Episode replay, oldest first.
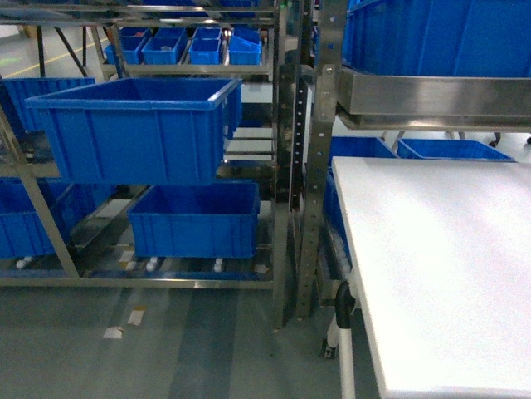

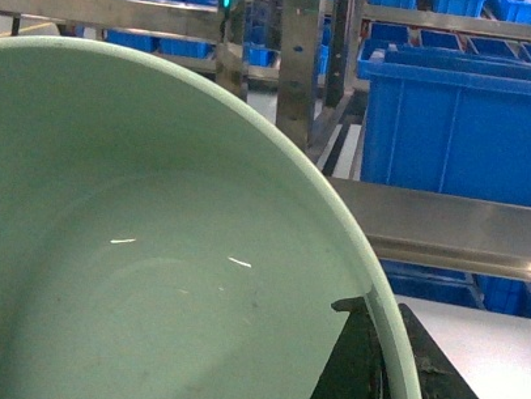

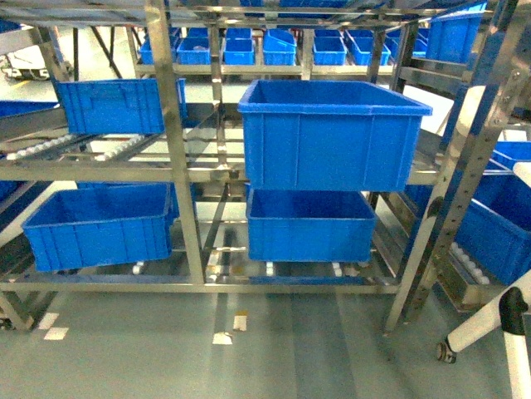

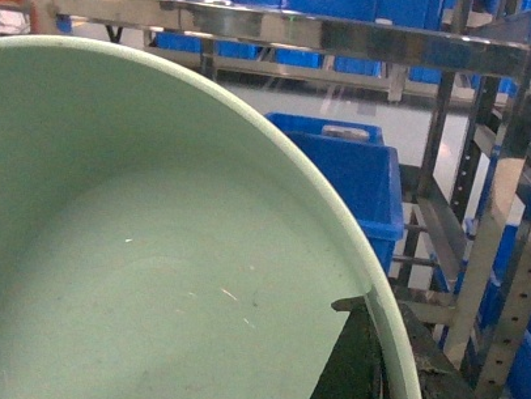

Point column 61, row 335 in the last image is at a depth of 12.5 centimetres.
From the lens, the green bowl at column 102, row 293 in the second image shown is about 12.4 centimetres away.
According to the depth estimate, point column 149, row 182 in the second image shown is 12.0 centimetres from the camera.
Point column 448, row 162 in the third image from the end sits 59.7 centimetres from the camera.
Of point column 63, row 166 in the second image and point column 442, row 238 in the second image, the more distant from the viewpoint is point column 442, row 238 in the second image.
